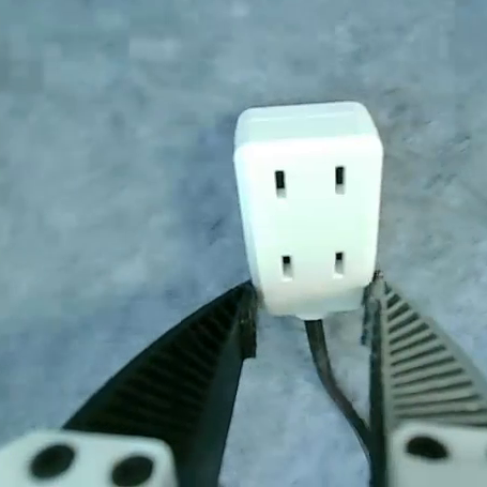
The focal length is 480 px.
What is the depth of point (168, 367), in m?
0.10
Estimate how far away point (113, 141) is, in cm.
10.9
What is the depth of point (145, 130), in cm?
11.0
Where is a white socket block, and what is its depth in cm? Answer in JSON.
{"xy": [308, 160], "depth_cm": 10.2}
